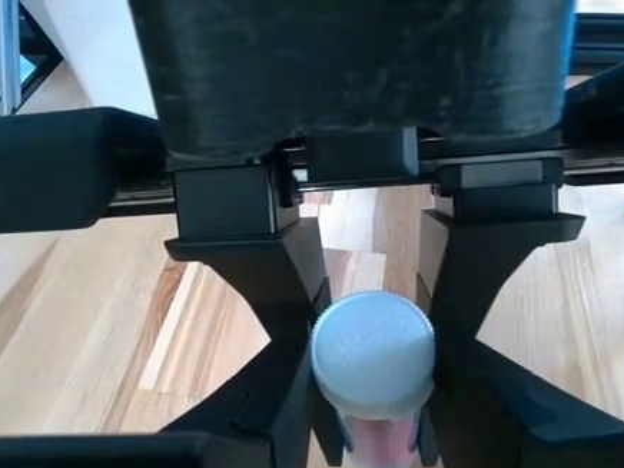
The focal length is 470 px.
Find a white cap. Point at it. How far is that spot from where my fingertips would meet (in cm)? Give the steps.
Where the fingertips would meet: pixel (371, 337), depth ≈ 10.9 cm
White cap: pixel (372, 337), depth ≈ 9.4 cm
Ahead = object depth - fingertip depth = 9.4 - 10.9 = -1.5 cm
Right of the fingertips ≈ -0.1 cm
Down from the fingertips ≈ -0.3 cm
Total distance = √(ahead² + right² + down²) = √((-1.5)² + (-0.1)² + (-0.3)²) = 1.5 cm
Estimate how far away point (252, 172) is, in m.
0.104
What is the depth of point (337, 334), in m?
0.095
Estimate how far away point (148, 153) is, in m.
0.107
